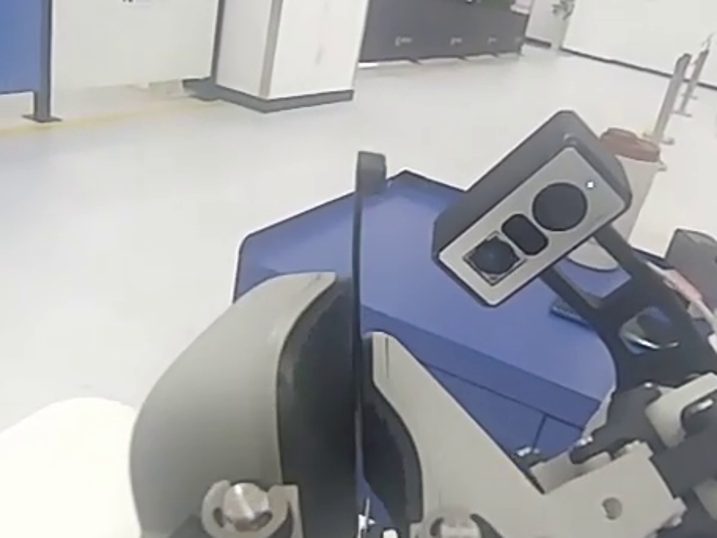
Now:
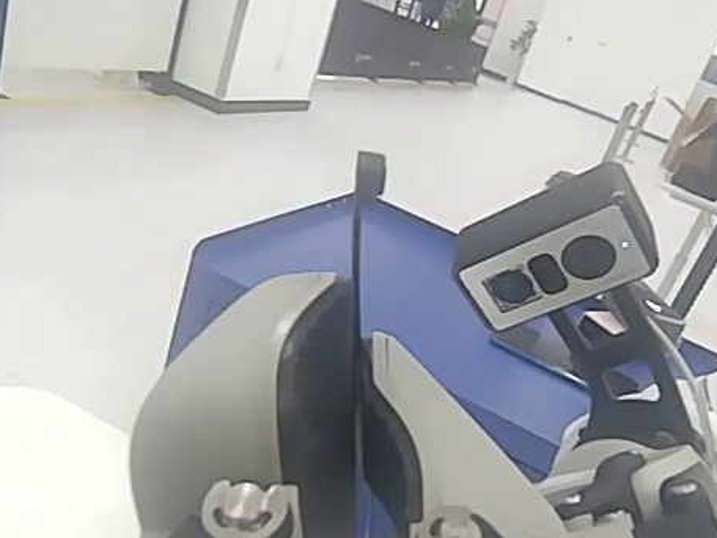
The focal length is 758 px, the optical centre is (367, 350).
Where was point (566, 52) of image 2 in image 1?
[612, 10]
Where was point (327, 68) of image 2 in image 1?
[368, 55]
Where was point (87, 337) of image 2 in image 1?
[153, 345]
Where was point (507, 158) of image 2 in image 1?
hidden
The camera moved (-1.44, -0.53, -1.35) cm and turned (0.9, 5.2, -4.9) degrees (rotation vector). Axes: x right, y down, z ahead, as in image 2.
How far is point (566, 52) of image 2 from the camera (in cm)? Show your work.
In image 1: (612, 10)
Lens distortion: small
Corrected for the turn = (612, 10) rotated by (-0.9, -5.2, 4.9) degrees = (563, 51)
Shift in x = 563 - 566 = -3 px, too small to triangulate
Estimated depth ≈ 660.7 cm
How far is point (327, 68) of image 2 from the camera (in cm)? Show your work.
In image 1: (368, 55)
Lens distortion: small
Corrected for the turn = (368, 55) rotated by (-0.9, -5.2, 4.9) degrees = (324, 66)
Shift in x = 324 - 327 = -3 px, too small to triangulate
Estimated depth ≈ 581.9 cm
